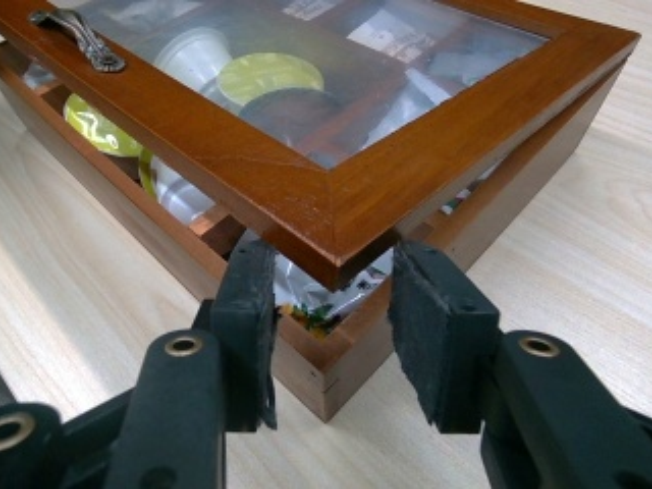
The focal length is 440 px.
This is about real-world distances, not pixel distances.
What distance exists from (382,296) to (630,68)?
0.865ft

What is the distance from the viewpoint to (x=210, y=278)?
0.137 meters

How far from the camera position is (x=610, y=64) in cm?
18.9

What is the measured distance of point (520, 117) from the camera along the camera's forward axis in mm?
147

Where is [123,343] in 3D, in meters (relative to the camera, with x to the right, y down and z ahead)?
(-0.084, 0.041, 0.178)

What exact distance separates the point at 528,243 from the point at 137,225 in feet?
0.566

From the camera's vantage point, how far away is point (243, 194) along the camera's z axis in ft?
0.315

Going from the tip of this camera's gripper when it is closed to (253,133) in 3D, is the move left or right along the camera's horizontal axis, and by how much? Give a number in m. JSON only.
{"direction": "left", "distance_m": 0.021}

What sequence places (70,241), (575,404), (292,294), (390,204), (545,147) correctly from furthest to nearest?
(70,241) > (545,147) > (292,294) > (390,204) > (575,404)

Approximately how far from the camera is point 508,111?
151 millimetres

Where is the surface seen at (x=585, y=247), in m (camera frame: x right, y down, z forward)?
(0.115, 0.001, 0.205)

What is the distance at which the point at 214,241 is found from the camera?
5.97 inches

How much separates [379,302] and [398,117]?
0.255 ft

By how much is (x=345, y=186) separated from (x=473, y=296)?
4.0 centimetres

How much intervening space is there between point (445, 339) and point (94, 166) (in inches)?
6.03

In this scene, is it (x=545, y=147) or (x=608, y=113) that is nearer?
(x=545, y=147)

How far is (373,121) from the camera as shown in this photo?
16.7 centimetres

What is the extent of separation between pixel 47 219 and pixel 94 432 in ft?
0.655

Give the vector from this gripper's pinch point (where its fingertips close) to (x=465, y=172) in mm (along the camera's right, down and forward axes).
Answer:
(34, -25, 1)

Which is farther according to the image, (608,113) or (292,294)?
(608,113)

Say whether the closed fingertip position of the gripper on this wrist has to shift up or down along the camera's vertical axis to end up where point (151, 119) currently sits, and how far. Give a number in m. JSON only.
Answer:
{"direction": "up", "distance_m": 0.043}

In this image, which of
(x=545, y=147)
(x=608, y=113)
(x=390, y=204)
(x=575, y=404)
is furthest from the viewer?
(x=608, y=113)

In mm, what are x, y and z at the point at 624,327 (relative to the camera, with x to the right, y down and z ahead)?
(117, 32, 181)

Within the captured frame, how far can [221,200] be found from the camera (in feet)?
0.356

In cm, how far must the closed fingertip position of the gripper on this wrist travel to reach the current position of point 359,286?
4.6

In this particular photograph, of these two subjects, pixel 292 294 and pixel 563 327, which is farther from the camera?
pixel 563 327

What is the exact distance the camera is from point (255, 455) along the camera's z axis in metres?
0.153
